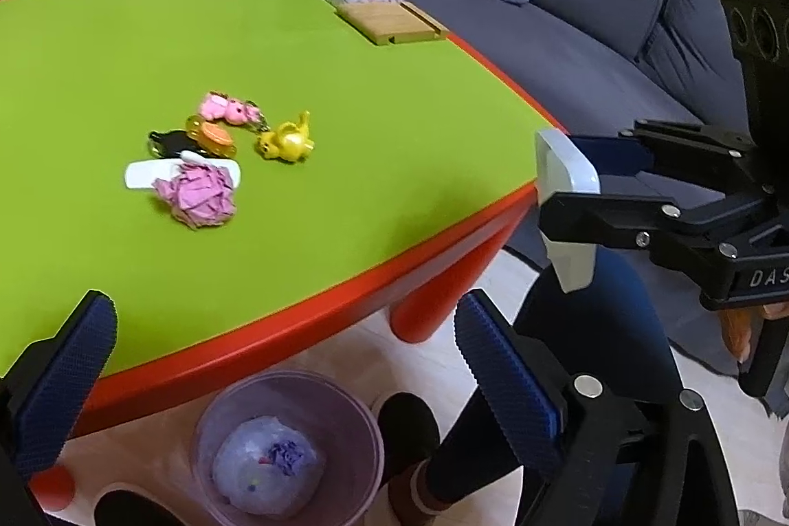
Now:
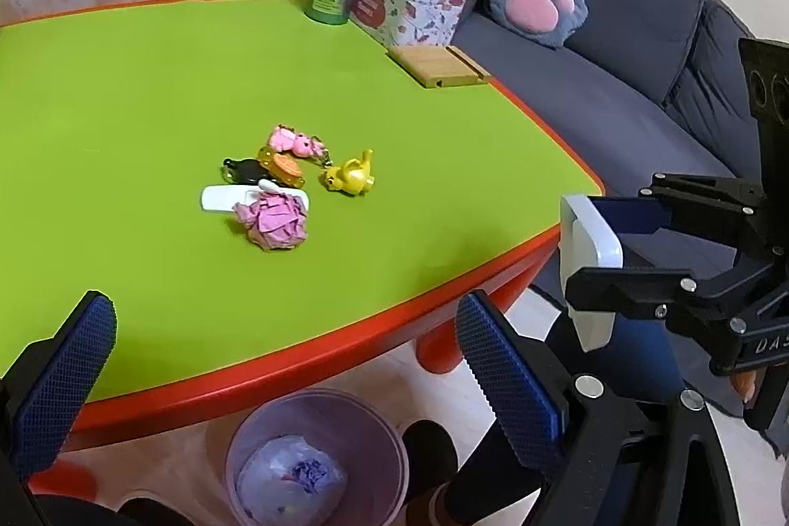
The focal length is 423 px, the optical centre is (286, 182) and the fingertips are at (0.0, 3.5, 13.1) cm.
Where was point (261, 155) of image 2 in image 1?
[189, 124]
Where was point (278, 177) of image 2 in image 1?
[206, 148]
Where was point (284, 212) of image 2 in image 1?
[206, 185]
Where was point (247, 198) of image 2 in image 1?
[173, 172]
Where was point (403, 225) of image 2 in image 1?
[349, 191]
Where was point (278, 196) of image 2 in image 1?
[200, 169]
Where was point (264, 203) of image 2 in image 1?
[184, 177]
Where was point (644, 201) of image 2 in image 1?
[624, 142]
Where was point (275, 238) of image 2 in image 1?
[200, 214]
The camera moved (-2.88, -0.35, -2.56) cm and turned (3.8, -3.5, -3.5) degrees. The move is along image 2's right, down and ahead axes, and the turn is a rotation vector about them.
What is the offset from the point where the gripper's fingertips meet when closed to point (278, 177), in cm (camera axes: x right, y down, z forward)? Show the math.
Same point in image 1: (206, 148)
Lens distortion: small
Corrected for the turn = (206, 148) rotated by (-3.8, 3.5, 3.5) degrees = (234, 172)
Shift in x = 234 - 278 = -44 px
Pixels from centre = 234 - 286 = -52 px
Depth = (focal length * move right - pixels from centre * move ahead) / shift = (423 * (-2.88) - (-52) * (-2.56)) / (-44) = (-1218.24 - 133.12) / (-44) = -1351.36 / (-44) = 30.7 cm
Right of the camera = (x - centre x) * depth / focal length = (278 - 286) * 30.7 / 423 = -0.6 cm
Down from the camera = (y - centre y) * depth / focal length = (177 - 182) * 30.7 / 423 = -0.4 cm
From the fingertips = (right, down, depth) - fingertips = (-0.6, -0.4, 30.7) - (0.0, 3.5, 13.1) = (-0.6, -3.9, 17.6) cm
Between the fingers? no
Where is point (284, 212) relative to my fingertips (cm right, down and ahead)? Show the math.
Same point in image 1: (206, 185)
Lens distortion: small
Corrected for the turn = (206, 185) rotated by (-3.8, 3.5, 3.5) degrees = (231, 209)
Shift in x = 231 - 284 = -53 px
Pixels from centre = 231 - 286 = -55 px
Depth = (focal length * move right - pixels from centre * move ahead) / shift = (423 * (-2.88) - (-55) * (-2.56)) / (-53) = (-1218.24 - 140.8) / (-53) = -1359.04 / (-53) = 25.6 cm
Right of the camera = (x - centre x) * depth / focal length = (284 - 286) * 25.6 / 423 = -0.1 cm
Down from the camera = (y - centre y) * depth / focal length = (212 - 182) * 25.6 / 423 = 1.8 cm
From the fingertips = (right, down, depth) - fingertips = (-0.1, 1.8, 25.6) - (0.0, 3.5, 13.1) = (-0.1, -1.7, 12.5) cm
Between the fingers? no
